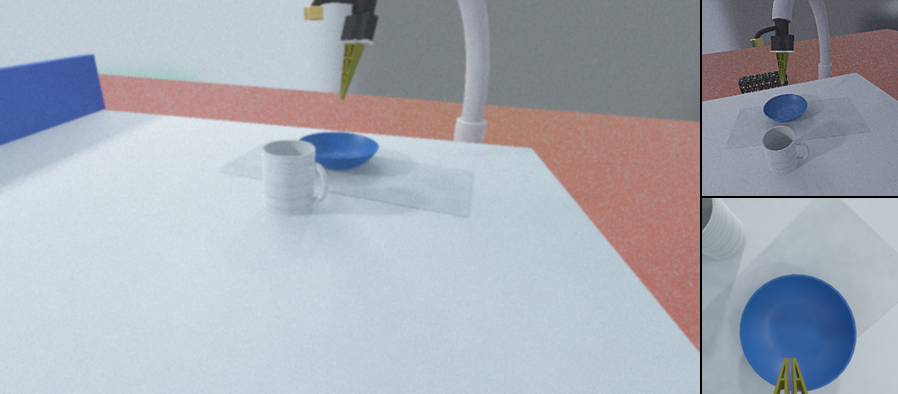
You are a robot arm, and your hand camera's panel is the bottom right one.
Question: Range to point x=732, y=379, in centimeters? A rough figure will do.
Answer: 30 cm.

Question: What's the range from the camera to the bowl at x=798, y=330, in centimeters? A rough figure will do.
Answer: 29 cm.

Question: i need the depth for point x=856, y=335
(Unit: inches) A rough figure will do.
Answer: 11 in.

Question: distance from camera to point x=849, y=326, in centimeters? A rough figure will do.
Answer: 25 cm.

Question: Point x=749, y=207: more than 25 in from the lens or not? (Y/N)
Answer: N.

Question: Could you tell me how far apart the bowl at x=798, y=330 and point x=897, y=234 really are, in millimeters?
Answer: 238 mm.

